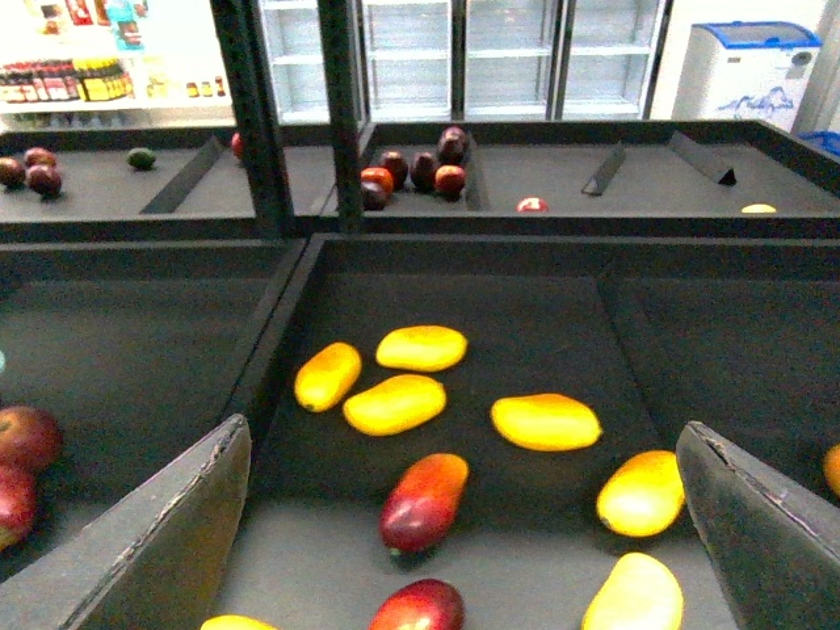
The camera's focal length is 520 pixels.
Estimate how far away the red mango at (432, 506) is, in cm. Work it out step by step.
Real size ~ 6.5 cm
Endpoints: (395, 488), (454, 517)
Apparent size = sqrt((454 - 395)**2 + (517 - 488)**2) = 66 px
Distance from the camera = focal length * real size / apparent size = 520 * 6.5 / 66 = 51.2 cm
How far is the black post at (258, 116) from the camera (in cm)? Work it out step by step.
Real size ~ 5.6 cm
Endpoints: (236, 121), (271, 114)
Apparent size = sqrt((271 - 236)**2 + (121 - 114)**2) = 36 px
Distance from the camera = focal length * real size / apparent size = 520 * 5.6 / 36 = 80.9 cm
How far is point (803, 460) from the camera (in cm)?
59.3
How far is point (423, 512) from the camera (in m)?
0.50
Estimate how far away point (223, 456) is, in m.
0.09
